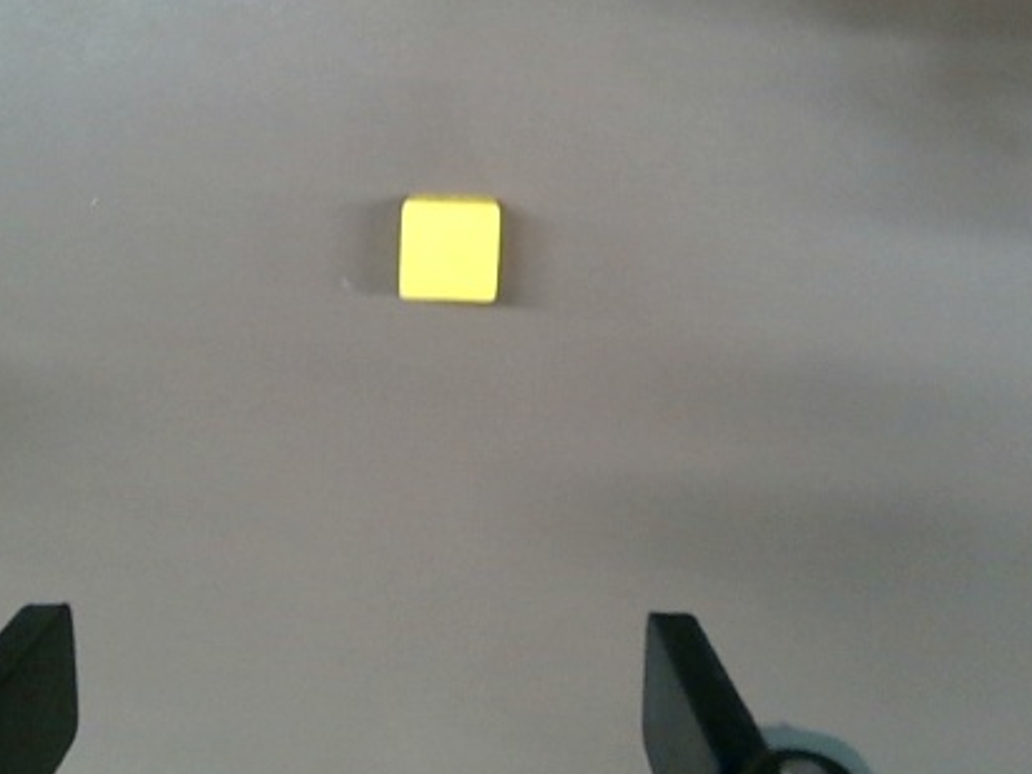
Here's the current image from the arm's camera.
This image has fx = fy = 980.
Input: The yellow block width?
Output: Approx. 5.0 cm
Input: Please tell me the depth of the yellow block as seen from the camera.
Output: Approx. 49.9 cm
